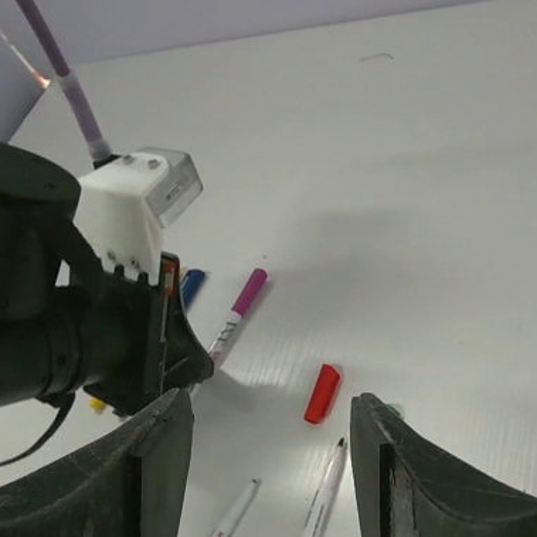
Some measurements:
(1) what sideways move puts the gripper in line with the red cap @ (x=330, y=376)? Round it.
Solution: 3 centimetres right.
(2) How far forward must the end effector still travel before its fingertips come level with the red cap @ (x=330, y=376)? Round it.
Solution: 14 centimetres.
